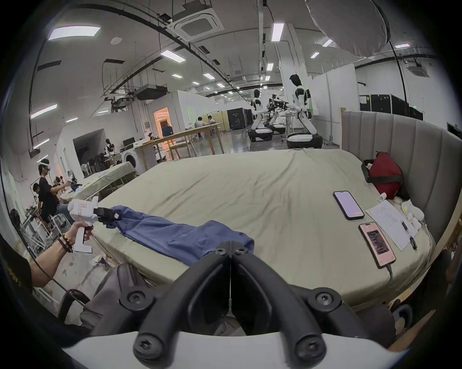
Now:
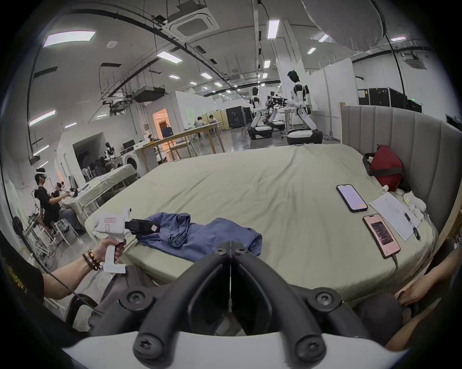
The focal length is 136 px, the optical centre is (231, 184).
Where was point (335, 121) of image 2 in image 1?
[335, 126]
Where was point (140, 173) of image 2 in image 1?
[139, 171]
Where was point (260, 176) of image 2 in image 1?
[256, 179]
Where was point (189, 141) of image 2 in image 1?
[188, 141]
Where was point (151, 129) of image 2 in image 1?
[152, 127]
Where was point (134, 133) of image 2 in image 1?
[134, 131]
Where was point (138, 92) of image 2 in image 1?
[140, 90]
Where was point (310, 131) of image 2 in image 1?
[310, 135]
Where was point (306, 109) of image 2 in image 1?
[307, 114]
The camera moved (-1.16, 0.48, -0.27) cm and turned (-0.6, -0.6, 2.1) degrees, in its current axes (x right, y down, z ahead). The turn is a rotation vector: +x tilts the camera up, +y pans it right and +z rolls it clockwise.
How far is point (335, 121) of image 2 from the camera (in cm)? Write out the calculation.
Match in image 1: (335, 126)
Lens distortion: too large to triangulate
Depth ≈ 230.3 cm
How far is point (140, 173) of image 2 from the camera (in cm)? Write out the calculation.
Match in image 1: (139, 171)
Lens distortion: too large to triangulate
Depth ≈ 259.3 cm
